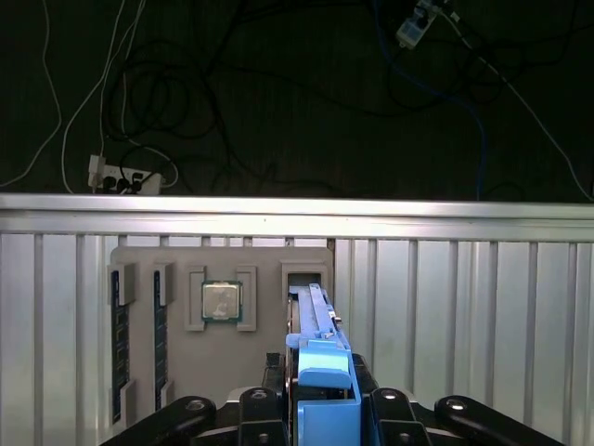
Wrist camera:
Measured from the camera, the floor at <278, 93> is 116.9 centimetres away.
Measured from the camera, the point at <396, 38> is 117.0 centimetres away.
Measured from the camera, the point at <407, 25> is 114.8 centimetres away.
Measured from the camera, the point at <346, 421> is 11.7 centimetres away.
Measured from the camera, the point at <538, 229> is 35.5 centimetres away.
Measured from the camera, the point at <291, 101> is 117.1 centimetres away.
